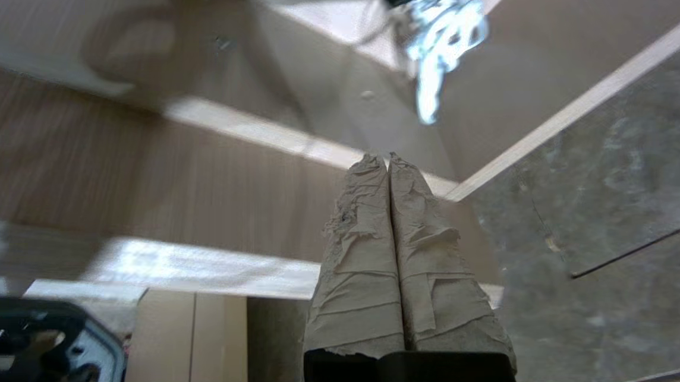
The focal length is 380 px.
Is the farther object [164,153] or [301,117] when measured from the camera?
[301,117]

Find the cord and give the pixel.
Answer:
(440,30)

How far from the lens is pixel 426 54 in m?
0.27

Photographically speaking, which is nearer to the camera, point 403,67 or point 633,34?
point 633,34

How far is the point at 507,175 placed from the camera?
407mm

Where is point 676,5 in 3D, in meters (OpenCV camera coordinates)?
(0.189, -0.105, 0.205)

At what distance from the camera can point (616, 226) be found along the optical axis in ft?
1.02

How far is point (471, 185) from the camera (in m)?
0.31

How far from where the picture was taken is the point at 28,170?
159 millimetres

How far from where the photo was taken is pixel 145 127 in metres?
0.20

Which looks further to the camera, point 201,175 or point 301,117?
point 301,117

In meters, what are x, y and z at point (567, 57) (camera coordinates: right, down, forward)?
(0.155, -0.091, 0.252)

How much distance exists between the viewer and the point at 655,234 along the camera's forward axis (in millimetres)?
286

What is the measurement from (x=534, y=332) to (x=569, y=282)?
5.7 cm

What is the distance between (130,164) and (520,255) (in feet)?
1.14

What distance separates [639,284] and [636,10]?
0.20 m

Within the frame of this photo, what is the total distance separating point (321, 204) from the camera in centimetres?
23.9

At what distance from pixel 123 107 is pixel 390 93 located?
19.9cm
